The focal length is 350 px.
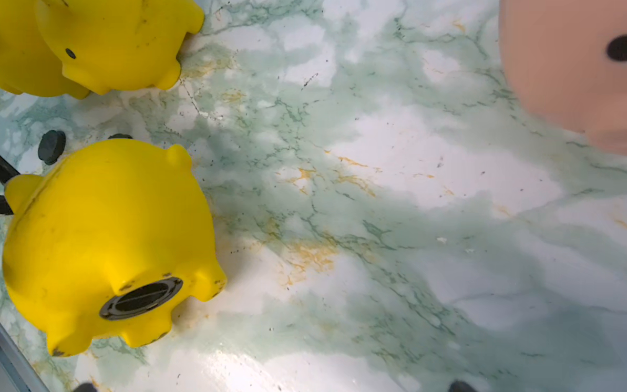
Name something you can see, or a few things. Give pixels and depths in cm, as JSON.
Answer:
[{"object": "pink piggy bank", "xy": [624, 19], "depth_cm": 11.1}, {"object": "loose black disc", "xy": [52, 144], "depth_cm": 31.1}]

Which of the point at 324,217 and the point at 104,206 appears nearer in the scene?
the point at 104,206

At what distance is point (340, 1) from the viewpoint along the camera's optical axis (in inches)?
9.88

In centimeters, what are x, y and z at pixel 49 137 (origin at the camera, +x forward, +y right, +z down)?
(31.6, -26.2, -5.4)

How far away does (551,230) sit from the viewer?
176 mm

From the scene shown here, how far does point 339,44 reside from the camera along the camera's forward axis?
0.241 metres

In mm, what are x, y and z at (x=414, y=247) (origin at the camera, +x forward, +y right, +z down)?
(191, 50, 25)

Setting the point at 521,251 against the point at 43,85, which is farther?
the point at 43,85

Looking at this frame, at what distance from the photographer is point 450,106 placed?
0.677 ft

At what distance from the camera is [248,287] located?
212 mm

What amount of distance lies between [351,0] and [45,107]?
1.086 ft

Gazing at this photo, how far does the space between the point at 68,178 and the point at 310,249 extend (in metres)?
0.134

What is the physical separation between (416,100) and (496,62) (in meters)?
0.042

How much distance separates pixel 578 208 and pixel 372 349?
0.110 meters

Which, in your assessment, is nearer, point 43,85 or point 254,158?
point 254,158

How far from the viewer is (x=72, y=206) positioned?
153 millimetres

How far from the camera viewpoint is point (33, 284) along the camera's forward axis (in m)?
0.147

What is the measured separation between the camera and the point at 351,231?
203 millimetres
